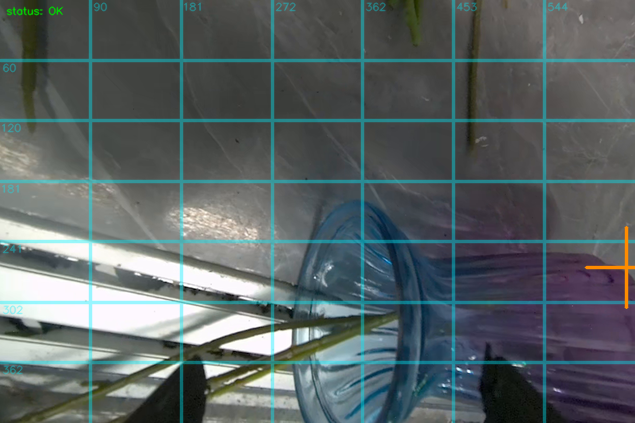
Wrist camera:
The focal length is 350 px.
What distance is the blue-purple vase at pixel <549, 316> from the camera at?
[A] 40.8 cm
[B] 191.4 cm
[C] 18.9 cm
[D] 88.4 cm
C
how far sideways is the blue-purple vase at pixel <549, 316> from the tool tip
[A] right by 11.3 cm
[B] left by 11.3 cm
A
